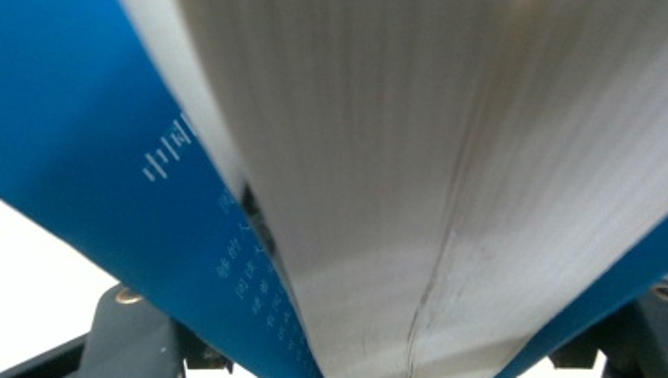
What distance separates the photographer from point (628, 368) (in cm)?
6.7

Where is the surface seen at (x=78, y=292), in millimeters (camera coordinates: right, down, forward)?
(-180, 73, 266)

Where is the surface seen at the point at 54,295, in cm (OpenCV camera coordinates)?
(-19.6, 7.5, 26.5)

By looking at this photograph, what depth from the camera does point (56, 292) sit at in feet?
0.873

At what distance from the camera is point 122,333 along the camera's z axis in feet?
0.216

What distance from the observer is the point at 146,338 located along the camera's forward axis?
65 millimetres

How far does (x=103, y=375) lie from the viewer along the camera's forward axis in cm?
5.9

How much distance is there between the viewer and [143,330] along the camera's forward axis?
6.6 cm

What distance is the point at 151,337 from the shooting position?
0.214 ft

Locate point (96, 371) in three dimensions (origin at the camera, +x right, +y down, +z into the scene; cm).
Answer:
(-3.8, 2.9, 6.0)

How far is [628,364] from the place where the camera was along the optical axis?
0.220 feet

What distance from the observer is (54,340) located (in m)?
0.246
